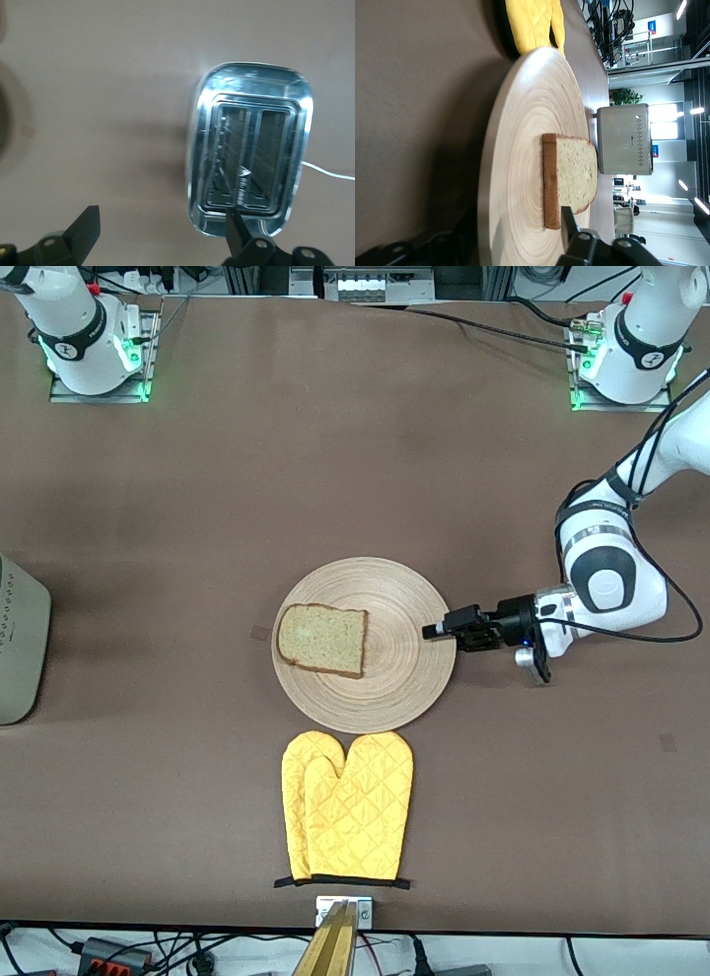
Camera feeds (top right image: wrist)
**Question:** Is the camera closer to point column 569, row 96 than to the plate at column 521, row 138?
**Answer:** no

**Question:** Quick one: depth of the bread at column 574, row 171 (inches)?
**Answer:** about 12.0in

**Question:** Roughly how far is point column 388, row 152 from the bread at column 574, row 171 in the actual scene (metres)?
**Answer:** about 0.241m

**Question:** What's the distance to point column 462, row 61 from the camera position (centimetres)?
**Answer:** about 16.3cm

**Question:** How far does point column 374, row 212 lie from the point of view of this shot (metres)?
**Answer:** about 0.102m

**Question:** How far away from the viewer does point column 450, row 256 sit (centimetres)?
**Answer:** about 9.5cm

